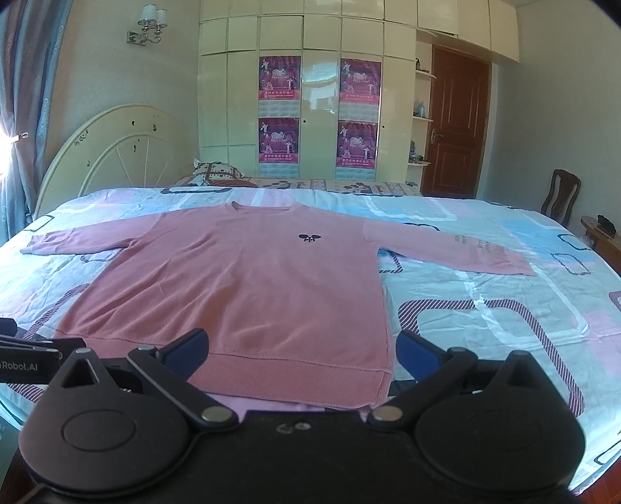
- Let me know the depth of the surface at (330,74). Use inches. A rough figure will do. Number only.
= 88
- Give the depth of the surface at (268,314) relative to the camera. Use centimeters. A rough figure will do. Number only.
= 37
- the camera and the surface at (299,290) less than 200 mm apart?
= no
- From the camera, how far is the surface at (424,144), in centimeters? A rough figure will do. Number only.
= 291
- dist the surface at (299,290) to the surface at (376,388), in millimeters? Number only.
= 195
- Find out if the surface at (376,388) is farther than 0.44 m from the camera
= no
